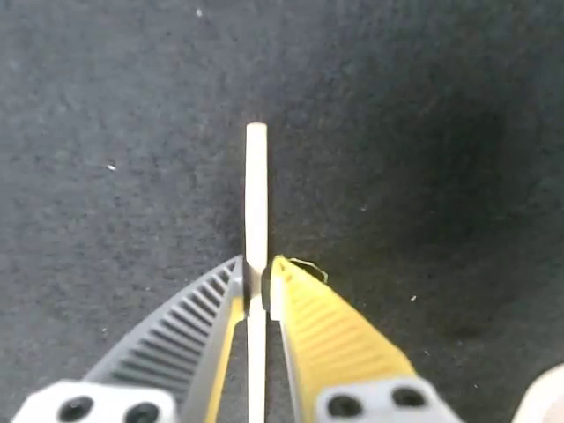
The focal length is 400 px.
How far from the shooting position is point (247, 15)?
0.081 metres

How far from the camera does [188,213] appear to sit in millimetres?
106

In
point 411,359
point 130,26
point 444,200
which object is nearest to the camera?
point 130,26

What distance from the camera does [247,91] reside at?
89 millimetres

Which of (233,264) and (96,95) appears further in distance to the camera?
(233,264)

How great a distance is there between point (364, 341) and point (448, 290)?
4.4 centimetres

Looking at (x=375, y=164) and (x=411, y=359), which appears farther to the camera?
(x=411, y=359)

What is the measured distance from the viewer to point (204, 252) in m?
0.112

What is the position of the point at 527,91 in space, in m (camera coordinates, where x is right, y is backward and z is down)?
(0.057, -0.090, -0.026)

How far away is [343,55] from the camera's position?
8.5 centimetres

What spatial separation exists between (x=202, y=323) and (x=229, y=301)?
1.1 cm

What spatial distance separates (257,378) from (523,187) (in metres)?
0.102

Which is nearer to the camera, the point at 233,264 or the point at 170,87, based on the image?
the point at 170,87

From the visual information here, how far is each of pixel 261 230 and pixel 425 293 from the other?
0.055 meters

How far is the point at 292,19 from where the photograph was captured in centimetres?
8.2

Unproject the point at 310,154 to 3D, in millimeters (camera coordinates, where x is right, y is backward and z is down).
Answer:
(9, -98, -13)

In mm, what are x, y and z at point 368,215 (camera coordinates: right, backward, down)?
(26, -107, 2)

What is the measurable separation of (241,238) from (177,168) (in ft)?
0.085

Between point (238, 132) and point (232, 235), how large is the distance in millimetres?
30

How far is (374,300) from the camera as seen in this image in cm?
12.4

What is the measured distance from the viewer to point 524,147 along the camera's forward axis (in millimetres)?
97

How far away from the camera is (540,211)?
10.7 cm

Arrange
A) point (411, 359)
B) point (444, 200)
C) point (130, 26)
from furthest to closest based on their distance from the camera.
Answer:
point (411, 359), point (444, 200), point (130, 26)
